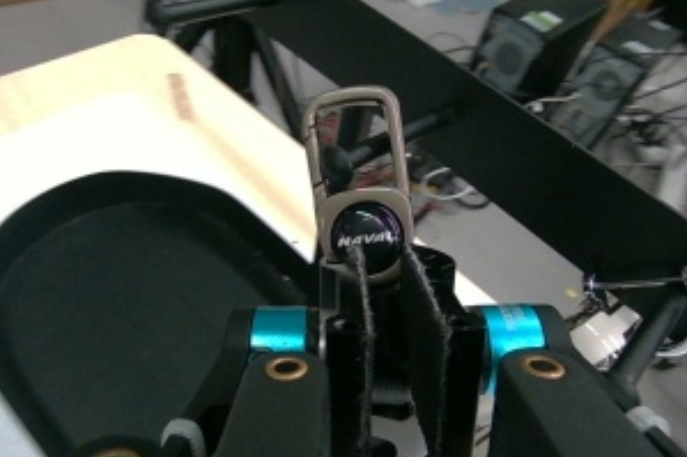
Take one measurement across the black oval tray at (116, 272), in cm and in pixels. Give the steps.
Physical span ≈ 15.2 cm
Edges: (7, 397), (225, 196)
Span in the image = sqrt((225 - 7)^2 + (397 - 196)^2) = 297 px
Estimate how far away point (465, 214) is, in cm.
127.7
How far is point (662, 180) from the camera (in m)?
1.391
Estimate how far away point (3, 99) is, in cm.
37.9
